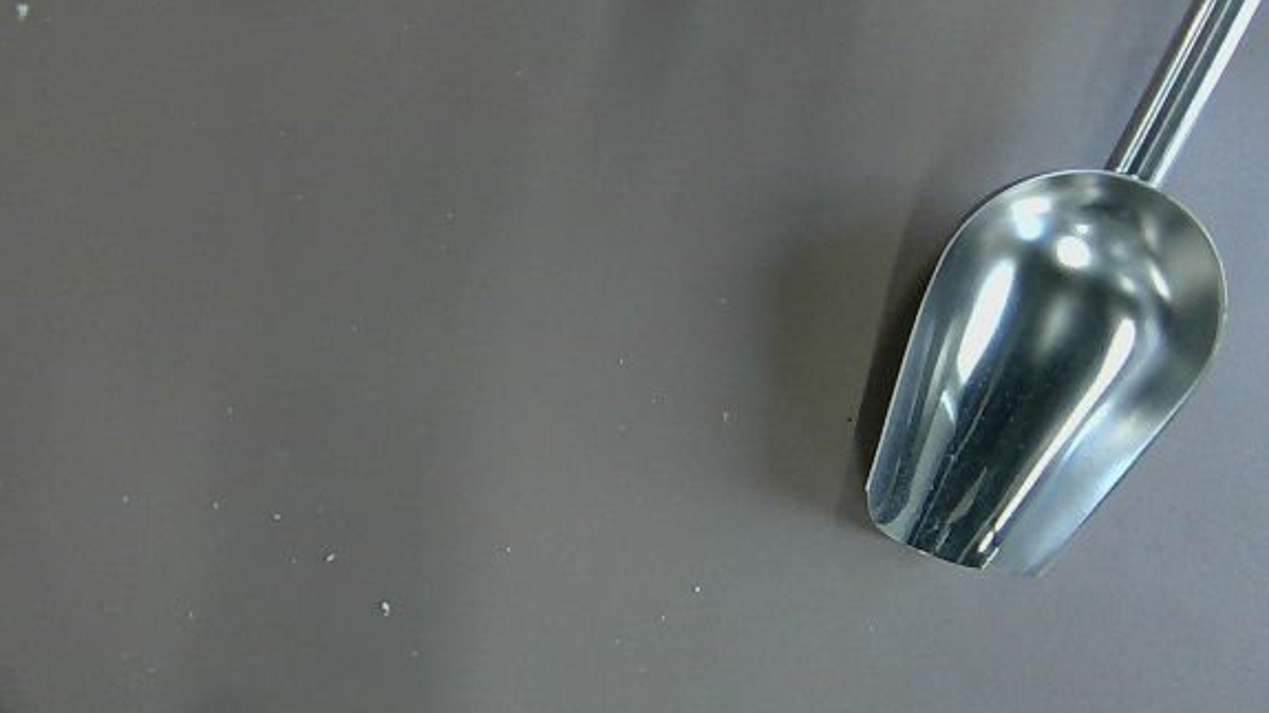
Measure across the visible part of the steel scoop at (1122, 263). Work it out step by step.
Real span ≈ 8.4 cm
Opposite edges: (1019, 181), (1218, 340)
Span in pixels = √((1218 − 1019)² + (340 − 181)²) = 255 px
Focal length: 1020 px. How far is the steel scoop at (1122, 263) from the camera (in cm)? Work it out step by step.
Distance = focal length × real span / span in pixels = 1020 × 8.4 / 255 = 33.6 cm
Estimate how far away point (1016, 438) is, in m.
0.356
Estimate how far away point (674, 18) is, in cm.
37.9
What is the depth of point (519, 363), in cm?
37.3
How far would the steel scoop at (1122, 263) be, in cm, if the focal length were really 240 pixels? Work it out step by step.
Distance = focal length × real span / span in pixels = 240 × 8.4 / 255 = 7.9 cm
